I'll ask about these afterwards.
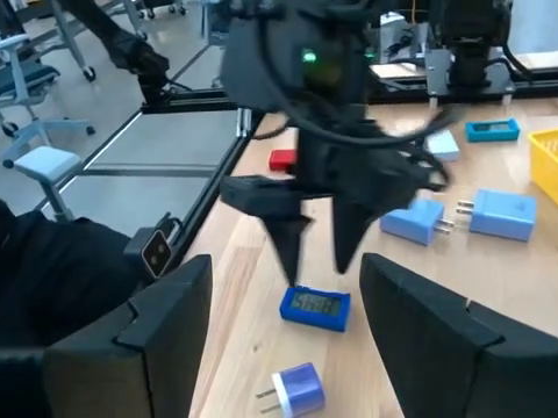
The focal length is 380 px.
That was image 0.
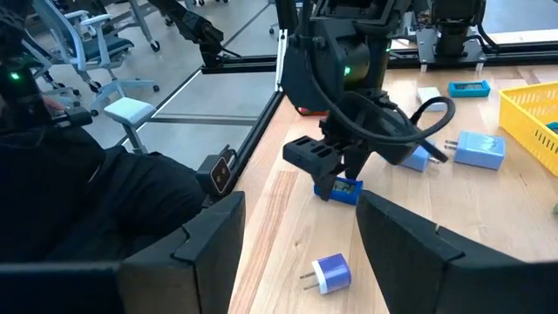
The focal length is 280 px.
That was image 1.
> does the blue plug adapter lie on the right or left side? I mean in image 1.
Right.
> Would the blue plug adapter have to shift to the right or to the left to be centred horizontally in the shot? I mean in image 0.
Left.
